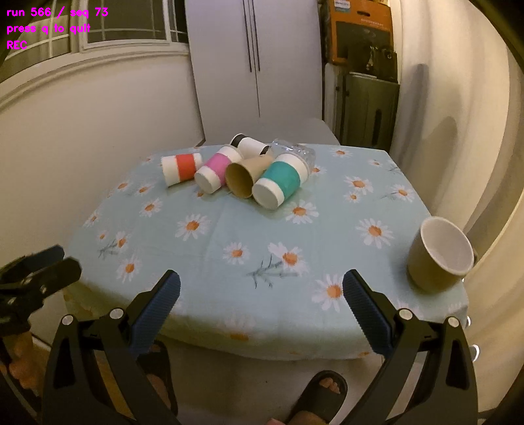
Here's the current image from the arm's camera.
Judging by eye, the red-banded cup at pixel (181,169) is 0.408 meters from the camera.
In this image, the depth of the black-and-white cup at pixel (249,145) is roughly 0.425 meters.
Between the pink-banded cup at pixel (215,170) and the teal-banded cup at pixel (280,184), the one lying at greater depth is the pink-banded cup.
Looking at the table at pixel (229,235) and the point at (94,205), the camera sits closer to the table at pixel (229,235).
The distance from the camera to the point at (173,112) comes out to 1.167 meters.
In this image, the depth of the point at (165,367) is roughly 0.446 meters.
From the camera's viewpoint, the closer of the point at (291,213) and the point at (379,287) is the point at (379,287).
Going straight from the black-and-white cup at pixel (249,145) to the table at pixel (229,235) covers 0.221 meters.
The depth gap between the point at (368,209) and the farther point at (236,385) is 0.101 meters.
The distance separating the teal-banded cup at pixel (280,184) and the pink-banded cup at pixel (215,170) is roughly 0.135 meters.
